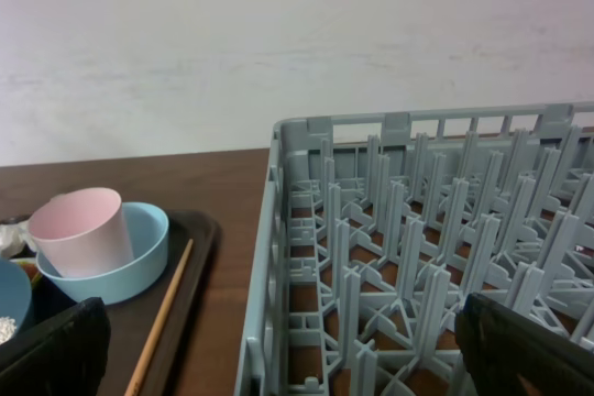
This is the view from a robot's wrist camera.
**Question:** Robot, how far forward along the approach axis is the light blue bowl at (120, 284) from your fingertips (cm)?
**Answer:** 17.8 cm.

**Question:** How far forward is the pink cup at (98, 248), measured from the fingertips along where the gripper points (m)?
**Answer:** 0.173 m.

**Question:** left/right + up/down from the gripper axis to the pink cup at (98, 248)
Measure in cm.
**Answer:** 14.6 cm left and 8.7 cm down.

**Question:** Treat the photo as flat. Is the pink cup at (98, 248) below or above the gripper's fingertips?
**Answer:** Above.

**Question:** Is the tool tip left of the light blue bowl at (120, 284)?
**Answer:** No.

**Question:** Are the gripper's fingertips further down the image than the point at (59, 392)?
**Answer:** No.

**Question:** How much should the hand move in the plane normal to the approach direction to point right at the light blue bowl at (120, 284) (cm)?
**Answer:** 13.8 cm left and 12.7 cm down.

